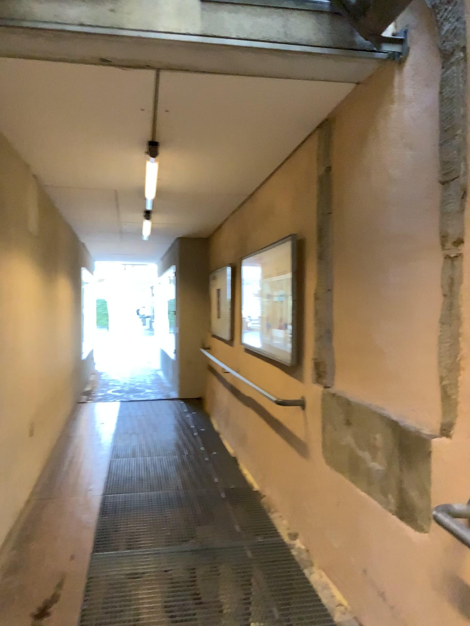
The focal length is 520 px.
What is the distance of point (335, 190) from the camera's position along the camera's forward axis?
2.99m

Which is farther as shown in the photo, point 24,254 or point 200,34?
point 24,254

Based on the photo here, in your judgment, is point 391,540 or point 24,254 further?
point 24,254

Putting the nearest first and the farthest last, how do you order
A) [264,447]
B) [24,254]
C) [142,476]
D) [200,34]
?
[200,34], [24,254], [264,447], [142,476]

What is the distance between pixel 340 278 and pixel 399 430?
1031 mm

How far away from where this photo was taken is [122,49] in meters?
2.17

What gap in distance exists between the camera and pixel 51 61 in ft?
7.31

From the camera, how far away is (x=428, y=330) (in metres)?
2.01

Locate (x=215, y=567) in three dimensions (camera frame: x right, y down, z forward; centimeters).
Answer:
(-12, 146, 298)

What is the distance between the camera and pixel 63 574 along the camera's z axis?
2.90 metres

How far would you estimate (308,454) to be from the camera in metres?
3.28

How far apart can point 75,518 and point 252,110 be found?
9.55ft

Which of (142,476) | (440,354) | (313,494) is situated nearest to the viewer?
(440,354)

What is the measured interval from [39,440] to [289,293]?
7.84 feet

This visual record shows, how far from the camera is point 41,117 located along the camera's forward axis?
297cm

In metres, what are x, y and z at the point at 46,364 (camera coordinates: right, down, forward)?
(-1.71, 0.48, 4.72)

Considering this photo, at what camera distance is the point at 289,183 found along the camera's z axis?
12.5 ft

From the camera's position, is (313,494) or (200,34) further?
(313,494)

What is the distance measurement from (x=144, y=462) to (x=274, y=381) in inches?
66.7

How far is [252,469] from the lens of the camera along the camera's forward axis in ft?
14.7

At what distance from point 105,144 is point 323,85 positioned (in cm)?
153

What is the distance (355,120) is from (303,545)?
2487 millimetres

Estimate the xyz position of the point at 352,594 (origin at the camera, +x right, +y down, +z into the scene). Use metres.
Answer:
(0.57, 1.39, 2.57)
